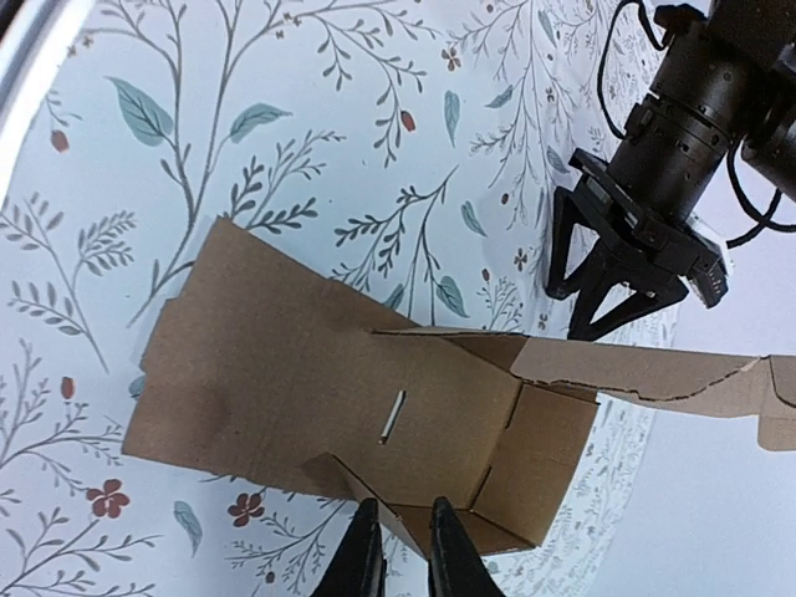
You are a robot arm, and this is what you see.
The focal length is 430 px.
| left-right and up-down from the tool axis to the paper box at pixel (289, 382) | Left by 0.048 meters and down by 0.020 meters. |
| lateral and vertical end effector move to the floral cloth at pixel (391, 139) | Left by 0.005 meters and up by 0.074 meters. |
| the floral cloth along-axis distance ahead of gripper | 0.145 meters. |
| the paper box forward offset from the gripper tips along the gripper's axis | 0.082 meters. |
